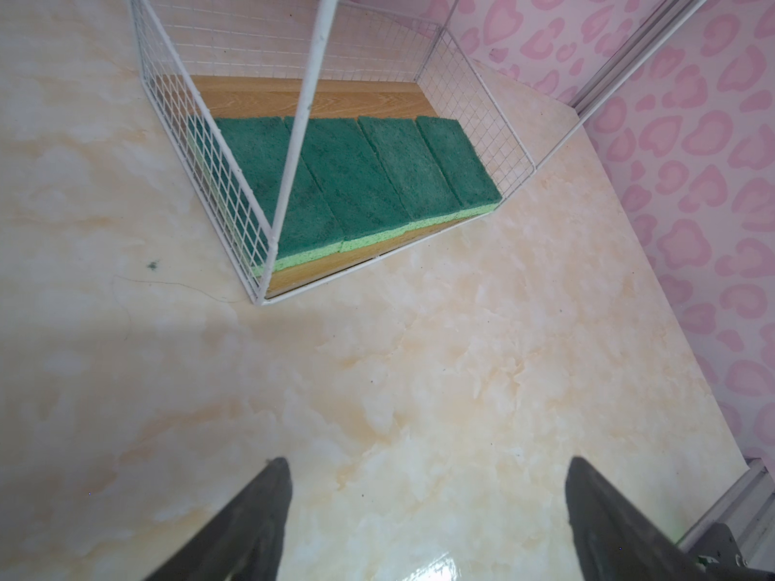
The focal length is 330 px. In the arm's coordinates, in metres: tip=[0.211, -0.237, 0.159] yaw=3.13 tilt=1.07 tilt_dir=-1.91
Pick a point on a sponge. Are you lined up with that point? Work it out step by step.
Sponge: pixel (474, 188)
Where the gripper would land if lowered vertically: (300, 485)
Gap right in the image ≈ 0.131 m
Gap up in the image ≈ 0.272 m
Image right, in the arm's axes = (cos(yaw), sin(yaw)) = (cos(3.13), sin(3.13)) = (-1.000, 0.012)
Image up, in the arm's axes = (-sin(yaw), cos(yaw)) = (-0.012, -1.000)
Move = gap right × image right + gap up × image up = 0.131 × (-1.000, 0.012) + 0.272 × (-0.012, -1.000) = (-0.134, -0.270) m
Goal = tip + move = (0.211, -0.237) + (-0.134, -0.270) = (0.077, -0.507) m
Length of the move = √((-0.134)² + (-0.270)²) = 0.301 m
Lined up (within 0.02 m)? 0.301 ≥ 0.02, so no
